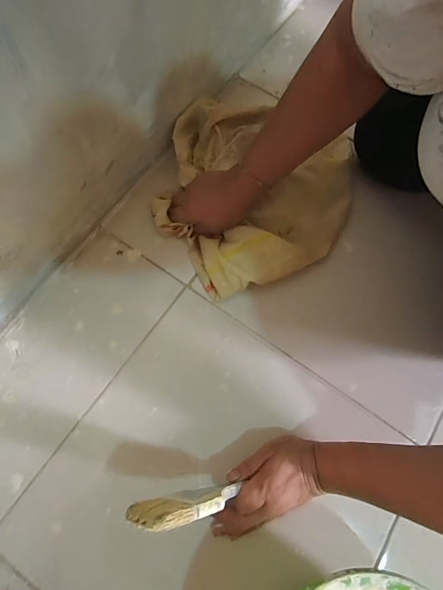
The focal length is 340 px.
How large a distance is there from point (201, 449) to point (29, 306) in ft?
1.05

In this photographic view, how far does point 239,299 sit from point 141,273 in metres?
0.16

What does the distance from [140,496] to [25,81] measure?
472 millimetres

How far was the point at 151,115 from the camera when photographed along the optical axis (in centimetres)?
51.6

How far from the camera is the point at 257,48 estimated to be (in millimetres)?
715

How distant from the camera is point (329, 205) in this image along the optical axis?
0.54 metres

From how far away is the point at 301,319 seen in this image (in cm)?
51.3

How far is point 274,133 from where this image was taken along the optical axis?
0.44 m

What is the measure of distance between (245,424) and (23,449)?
0.29 meters

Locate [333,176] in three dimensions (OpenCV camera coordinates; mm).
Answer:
(177, -186, 540)

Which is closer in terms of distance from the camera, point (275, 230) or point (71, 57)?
point (71, 57)

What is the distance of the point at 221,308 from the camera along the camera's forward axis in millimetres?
511

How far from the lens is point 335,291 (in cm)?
53.6

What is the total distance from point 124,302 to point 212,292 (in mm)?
133

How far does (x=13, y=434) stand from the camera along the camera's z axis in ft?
1.44

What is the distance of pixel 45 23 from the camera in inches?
11.92

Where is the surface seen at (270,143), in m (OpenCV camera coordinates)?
(0.064, -0.200, 0.449)

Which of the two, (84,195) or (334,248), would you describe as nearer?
(84,195)

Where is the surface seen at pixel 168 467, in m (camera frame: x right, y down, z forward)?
(-0.068, 0.222, 0.433)

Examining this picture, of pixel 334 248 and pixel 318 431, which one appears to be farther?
pixel 334 248

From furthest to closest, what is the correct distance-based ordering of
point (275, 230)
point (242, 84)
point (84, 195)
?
point (242, 84) > point (275, 230) > point (84, 195)

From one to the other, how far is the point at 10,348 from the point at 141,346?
0.18 metres

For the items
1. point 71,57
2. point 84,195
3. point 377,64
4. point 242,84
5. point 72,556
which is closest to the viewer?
point 377,64
